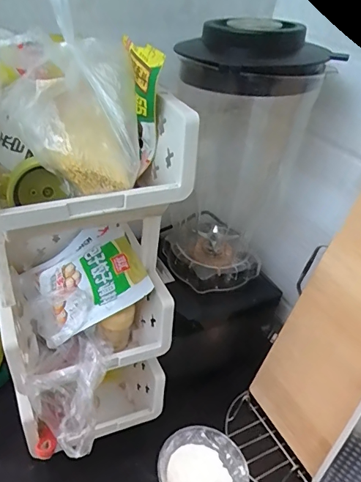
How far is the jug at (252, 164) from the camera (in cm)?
61.0
